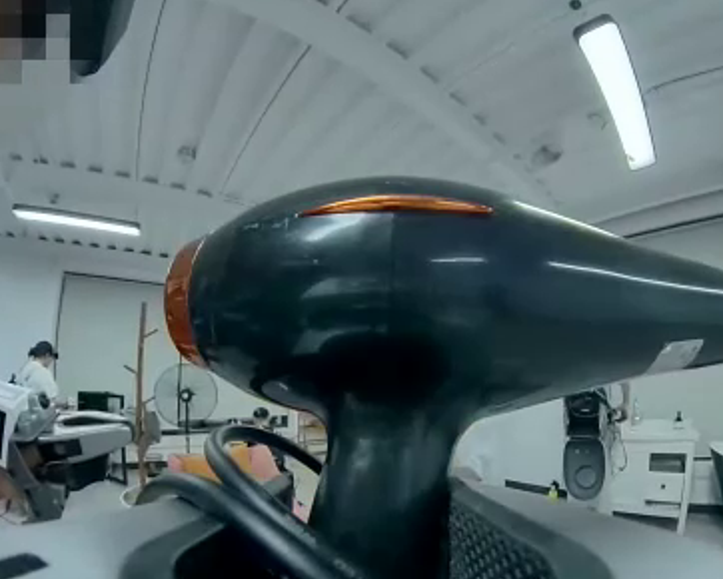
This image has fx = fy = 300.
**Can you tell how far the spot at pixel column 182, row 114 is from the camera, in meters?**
Somewhere near 1.702 meters.

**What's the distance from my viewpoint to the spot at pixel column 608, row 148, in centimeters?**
I'd say 184.1 centimeters.

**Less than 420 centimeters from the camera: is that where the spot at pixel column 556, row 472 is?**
Yep

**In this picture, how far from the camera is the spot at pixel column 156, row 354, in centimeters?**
I'd estimate 381.2 centimeters.

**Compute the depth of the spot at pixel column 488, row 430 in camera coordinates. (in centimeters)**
282.6 centimeters from the camera.

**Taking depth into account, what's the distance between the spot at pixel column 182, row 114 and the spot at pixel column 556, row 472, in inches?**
That's roughly 171.0 inches.

